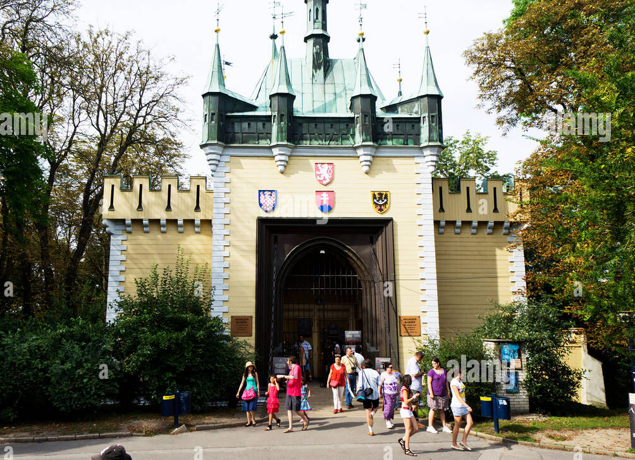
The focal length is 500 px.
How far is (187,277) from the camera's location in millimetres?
16866

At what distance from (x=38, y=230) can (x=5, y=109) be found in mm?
8855

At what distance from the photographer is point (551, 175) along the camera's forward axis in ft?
58.1

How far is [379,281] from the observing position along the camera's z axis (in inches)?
716

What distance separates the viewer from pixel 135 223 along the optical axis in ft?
61.5

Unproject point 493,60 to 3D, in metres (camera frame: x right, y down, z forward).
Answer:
(7.46, -7.21, 21.91)

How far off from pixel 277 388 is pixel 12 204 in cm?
1029

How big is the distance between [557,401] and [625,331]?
2.72 metres

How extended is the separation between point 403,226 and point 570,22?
10.1 m

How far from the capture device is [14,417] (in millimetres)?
12225

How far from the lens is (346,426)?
1226 cm

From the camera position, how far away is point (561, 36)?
20.3m

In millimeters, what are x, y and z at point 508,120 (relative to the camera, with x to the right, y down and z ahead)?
(8429, -4818, 22700)

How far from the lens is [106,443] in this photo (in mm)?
10848

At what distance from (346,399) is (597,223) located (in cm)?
833

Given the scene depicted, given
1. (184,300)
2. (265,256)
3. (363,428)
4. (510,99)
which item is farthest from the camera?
(510,99)

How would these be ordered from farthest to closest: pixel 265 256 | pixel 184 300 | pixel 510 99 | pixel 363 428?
1. pixel 510 99
2. pixel 265 256
3. pixel 184 300
4. pixel 363 428

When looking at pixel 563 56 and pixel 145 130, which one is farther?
pixel 145 130

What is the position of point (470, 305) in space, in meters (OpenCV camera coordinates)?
(5.80, 2.86, 19.40)

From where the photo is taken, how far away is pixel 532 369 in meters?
14.3

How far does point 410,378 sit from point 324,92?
13.6m

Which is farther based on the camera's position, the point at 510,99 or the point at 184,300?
the point at 510,99

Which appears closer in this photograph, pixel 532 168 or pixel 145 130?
pixel 532 168
